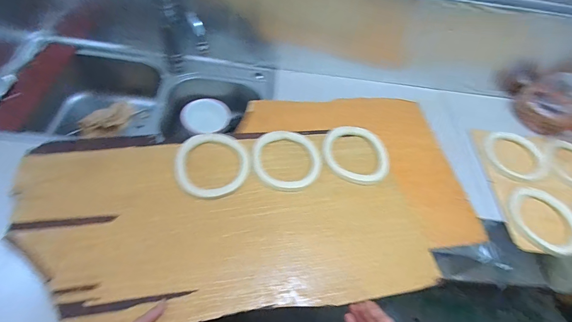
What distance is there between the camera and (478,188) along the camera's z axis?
87.0 centimetres

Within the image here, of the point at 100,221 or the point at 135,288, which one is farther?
the point at 100,221

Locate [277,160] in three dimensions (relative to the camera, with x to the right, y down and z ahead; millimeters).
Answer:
(-24, -2, 804)

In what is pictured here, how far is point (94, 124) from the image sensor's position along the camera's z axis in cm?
102.7

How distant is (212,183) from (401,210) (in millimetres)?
492

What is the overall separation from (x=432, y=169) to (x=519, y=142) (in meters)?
0.365

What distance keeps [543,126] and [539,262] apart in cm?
71.5

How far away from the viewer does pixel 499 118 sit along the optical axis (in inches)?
42.58

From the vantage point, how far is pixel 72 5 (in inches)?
40.81

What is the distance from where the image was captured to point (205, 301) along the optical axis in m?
0.577

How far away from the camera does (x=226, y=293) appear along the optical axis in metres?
0.595

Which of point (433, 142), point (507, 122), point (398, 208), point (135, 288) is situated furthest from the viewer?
point (507, 122)

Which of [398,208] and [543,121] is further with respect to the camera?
[543,121]

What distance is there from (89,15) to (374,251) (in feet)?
4.138

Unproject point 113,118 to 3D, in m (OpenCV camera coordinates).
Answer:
(-0.616, -0.153, 1.069)

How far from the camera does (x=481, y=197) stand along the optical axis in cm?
85.1

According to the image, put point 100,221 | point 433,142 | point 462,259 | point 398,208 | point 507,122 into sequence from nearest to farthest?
point 100,221 → point 398,208 → point 433,142 → point 507,122 → point 462,259

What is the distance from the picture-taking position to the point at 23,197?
24.30 inches

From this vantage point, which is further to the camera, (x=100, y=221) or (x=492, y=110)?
(x=492, y=110)

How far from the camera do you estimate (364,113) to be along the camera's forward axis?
0.971 meters

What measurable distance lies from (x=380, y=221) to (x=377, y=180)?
117mm

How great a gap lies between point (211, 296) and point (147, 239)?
0.181m

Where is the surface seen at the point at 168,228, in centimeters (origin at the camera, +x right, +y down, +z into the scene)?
(-25.3, 14.5, 64.6)
